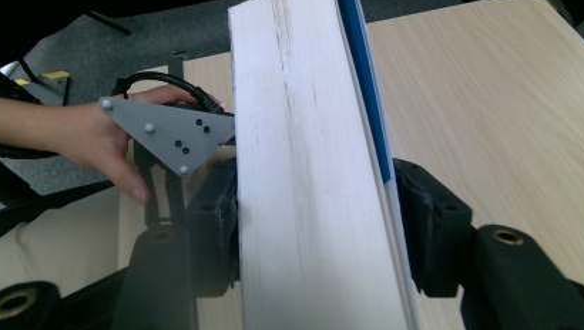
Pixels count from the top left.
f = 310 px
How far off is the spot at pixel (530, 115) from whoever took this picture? 14.1 inches
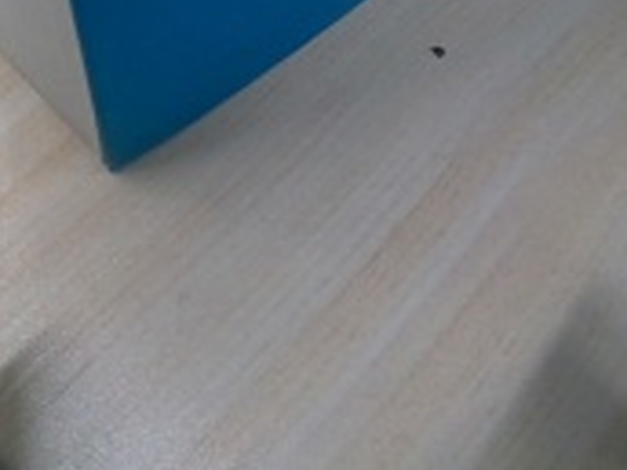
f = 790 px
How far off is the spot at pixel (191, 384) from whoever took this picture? 4.1 inches
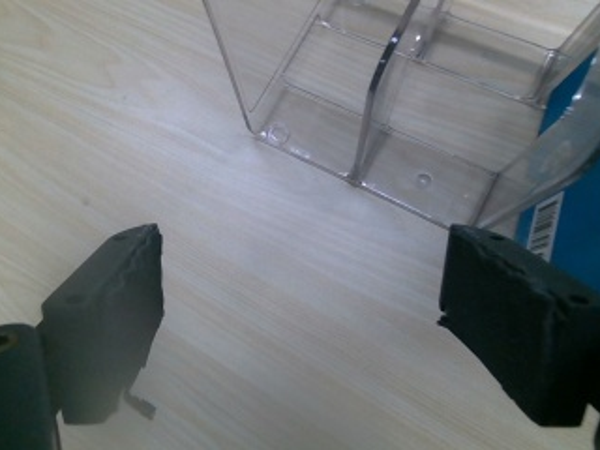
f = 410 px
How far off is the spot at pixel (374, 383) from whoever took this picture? 9.6 inches
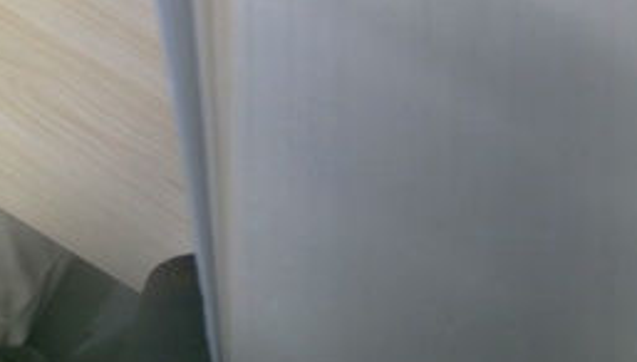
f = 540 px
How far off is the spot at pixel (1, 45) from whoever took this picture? 12.6 inches
